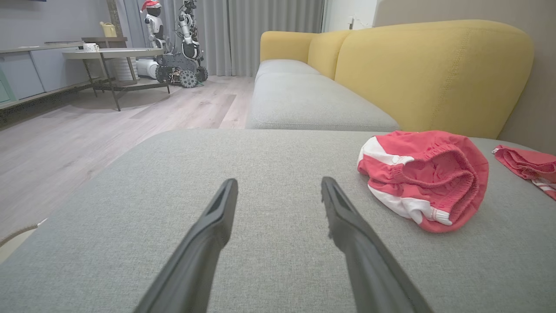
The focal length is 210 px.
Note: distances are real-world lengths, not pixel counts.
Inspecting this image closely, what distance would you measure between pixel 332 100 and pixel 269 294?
2.672 ft

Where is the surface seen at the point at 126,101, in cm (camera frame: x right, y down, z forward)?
(-146.7, -62.2, 201.6)

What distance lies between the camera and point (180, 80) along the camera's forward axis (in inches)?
103.94

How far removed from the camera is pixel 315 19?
10.686ft

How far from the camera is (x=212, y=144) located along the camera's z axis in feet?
1.51

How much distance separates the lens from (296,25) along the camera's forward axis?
3.28 metres

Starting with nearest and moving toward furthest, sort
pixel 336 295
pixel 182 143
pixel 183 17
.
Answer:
pixel 336 295 → pixel 182 143 → pixel 183 17

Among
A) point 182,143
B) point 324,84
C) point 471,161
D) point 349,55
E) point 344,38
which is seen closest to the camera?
point 471,161

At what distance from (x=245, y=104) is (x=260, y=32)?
1914 millimetres

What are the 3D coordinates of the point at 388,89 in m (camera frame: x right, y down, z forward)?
(0.478, -0.332, 0.912)

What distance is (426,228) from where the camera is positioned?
25.7cm

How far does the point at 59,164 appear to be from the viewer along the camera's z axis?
3.433ft

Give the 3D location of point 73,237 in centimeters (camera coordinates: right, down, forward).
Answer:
(-24.8, 8.7, 24.7)

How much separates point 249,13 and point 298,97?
310.2cm

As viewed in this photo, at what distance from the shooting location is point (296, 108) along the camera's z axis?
2.561 ft

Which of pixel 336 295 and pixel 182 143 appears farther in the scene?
pixel 182 143

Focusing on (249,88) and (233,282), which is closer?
(233,282)

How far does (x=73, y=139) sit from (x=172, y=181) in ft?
4.83

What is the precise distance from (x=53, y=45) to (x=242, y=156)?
2534mm

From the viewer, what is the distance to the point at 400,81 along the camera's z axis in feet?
2.73

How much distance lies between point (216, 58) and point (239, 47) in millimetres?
420

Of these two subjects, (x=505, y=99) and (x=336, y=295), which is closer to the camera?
(x=336, y=295)

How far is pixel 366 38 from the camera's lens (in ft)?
3.83
